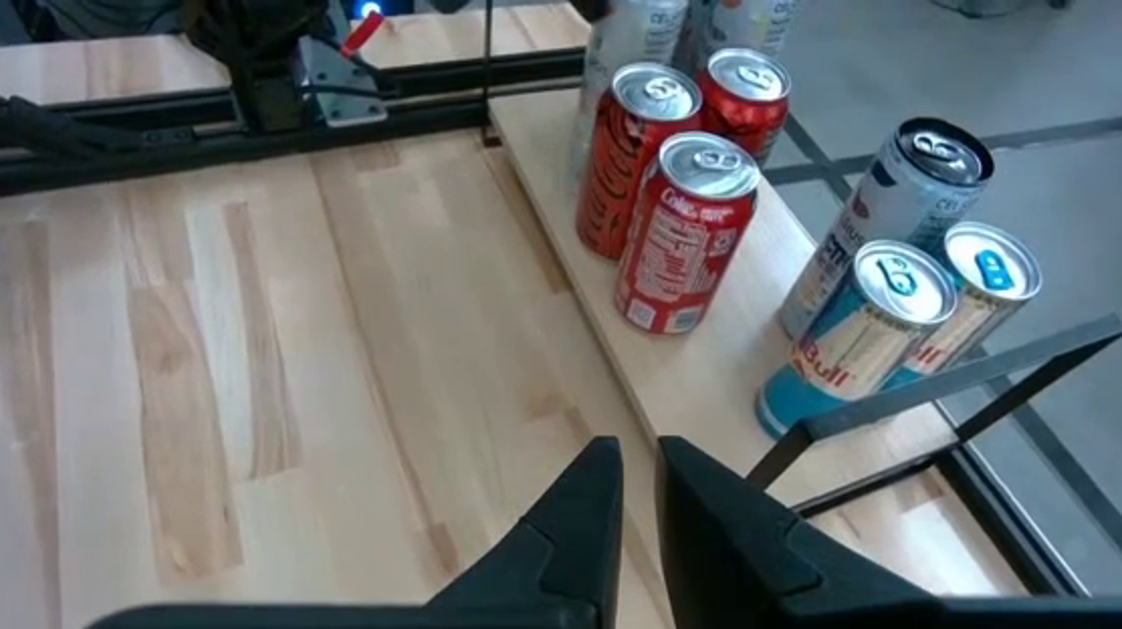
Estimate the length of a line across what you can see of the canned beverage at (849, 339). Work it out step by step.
Physical size ≈ 13.5 cm
Edges: (766, 426), (930, 256)
Size in pixels = √((930 − 766)² + (426 − 256)²) = 236 px
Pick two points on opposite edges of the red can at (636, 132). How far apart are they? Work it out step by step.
Physical size ≈ 12.4 cm
Edges: (577, 232), (673, 71)
Size in pixels = √((673 − 577)² + (232 − 71)²) = 187 px
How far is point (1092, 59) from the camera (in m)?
2.67
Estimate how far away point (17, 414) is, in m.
0.39
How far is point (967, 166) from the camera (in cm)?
34.0
